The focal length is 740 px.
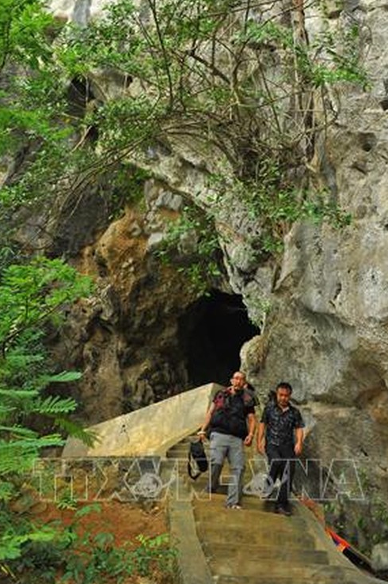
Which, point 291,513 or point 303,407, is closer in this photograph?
point 291,513

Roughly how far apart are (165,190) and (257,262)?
4429mm

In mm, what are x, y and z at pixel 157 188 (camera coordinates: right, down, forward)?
(-820, -2294, 16450)

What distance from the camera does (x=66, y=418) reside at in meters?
6.38

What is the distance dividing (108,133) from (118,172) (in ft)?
14.5

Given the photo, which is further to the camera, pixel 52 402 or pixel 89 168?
pixel 89 168

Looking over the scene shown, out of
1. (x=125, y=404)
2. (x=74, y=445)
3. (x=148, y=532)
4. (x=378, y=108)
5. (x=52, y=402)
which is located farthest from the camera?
(x=125, y=404)

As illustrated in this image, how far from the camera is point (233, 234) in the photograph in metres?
12.5

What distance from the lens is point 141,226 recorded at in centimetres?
1729

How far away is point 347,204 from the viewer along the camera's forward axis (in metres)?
9.75

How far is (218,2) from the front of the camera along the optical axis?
10126 mm

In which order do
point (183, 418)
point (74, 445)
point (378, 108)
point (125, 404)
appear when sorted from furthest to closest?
point (125, 404), point (74, 445), point (183, 418), point (378, 108)

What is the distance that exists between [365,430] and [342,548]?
5.01 ft

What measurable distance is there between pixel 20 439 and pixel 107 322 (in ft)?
39.9

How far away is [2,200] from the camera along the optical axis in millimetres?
7272

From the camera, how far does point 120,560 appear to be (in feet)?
22.2

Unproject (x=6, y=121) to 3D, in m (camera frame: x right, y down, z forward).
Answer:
(-1.57, -1.43, 6.20)

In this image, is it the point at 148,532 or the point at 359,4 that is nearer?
the point at 148,532

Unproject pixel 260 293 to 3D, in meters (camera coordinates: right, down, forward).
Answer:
(1.10, 0.03, 12.34)

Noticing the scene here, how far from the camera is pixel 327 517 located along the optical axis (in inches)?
416

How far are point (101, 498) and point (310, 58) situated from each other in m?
6.58

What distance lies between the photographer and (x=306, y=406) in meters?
10.7

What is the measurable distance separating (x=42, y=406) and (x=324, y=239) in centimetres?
536
